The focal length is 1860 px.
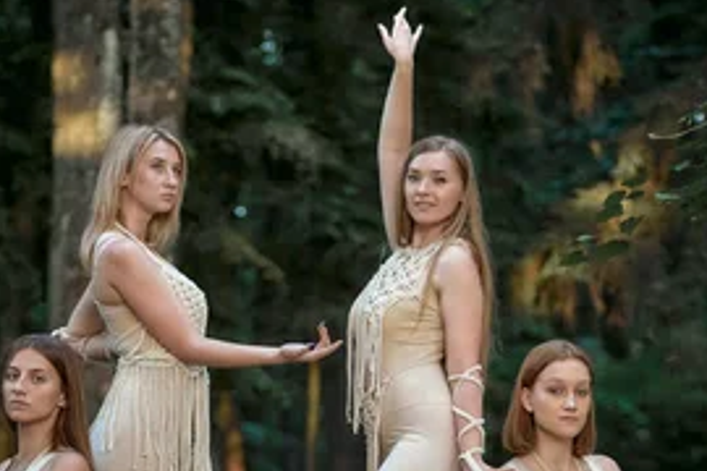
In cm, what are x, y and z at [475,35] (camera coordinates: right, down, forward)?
(133, -217, 2041)

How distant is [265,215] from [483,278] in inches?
542

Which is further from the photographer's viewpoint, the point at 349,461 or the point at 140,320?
the point at 349,461

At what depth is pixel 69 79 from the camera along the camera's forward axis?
46.8 ft

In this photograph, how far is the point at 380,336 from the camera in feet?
22.3

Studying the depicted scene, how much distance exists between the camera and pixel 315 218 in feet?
62.7

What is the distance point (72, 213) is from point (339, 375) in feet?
27.3

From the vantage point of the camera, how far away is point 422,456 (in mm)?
6555

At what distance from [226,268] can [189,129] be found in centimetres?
158

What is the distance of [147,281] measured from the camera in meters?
6.76

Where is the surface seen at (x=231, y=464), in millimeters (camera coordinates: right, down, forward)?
(-1490, 2799, 22696)

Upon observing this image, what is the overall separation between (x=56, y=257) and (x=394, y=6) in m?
6.86

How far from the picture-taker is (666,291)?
18.9 meters

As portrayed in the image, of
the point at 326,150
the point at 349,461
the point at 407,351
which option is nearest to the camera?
the point at 407,351

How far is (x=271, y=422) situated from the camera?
42283mm

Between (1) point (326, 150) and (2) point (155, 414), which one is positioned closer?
(2) point (155, 414)

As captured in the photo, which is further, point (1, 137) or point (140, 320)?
point (1, 137)

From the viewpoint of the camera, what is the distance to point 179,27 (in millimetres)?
14613

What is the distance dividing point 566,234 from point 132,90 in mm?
6014

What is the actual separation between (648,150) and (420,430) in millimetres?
11104

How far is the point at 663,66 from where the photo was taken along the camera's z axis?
77.5 ft

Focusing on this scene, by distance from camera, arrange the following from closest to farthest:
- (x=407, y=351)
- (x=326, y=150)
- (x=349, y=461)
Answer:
(x=407, y=351)
(x=326, y=150)
(x=349, y=461)

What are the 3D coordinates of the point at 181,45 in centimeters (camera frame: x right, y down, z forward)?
(-134, -148, 1474)
